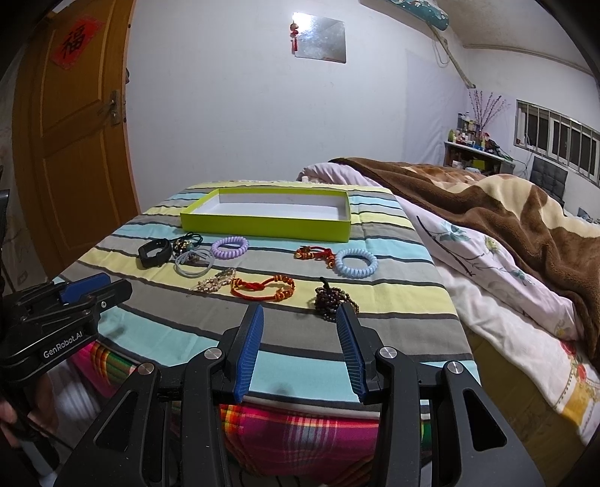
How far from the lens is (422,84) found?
147.3 centimetres

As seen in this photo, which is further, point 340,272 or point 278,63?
point 278,63

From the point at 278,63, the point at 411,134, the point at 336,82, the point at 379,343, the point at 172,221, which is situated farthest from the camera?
the point at 411,134

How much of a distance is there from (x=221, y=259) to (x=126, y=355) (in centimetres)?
17.6

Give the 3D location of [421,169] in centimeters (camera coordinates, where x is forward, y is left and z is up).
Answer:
(92.0, -57.4, 38.4)

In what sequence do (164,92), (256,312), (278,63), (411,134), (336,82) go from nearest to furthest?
(256,312)
(164,92)
(278,63)
(336,82)
(411,134)

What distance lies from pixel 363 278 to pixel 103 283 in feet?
0.924

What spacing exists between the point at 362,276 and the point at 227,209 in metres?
0.308

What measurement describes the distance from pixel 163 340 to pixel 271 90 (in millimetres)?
1508

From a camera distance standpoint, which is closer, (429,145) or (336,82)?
(336,82)

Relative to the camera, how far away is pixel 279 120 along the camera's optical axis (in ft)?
4.337

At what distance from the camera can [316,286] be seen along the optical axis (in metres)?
0.247

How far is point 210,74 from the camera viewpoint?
101.5 cm

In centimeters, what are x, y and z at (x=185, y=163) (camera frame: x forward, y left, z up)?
(125.6, 71.1, 55.3)

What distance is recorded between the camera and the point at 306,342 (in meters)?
0.182

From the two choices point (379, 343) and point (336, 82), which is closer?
point (379, 343)

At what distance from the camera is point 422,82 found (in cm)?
146.4

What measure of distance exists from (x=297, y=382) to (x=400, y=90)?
2.136 metres

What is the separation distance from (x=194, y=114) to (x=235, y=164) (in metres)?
0.441

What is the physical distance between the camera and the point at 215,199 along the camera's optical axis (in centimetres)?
46.4

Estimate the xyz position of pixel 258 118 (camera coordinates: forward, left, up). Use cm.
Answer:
(127.4, 24.9, 84.3)

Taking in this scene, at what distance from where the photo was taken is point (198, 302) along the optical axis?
0.722 ft

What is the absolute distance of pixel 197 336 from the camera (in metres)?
0.181
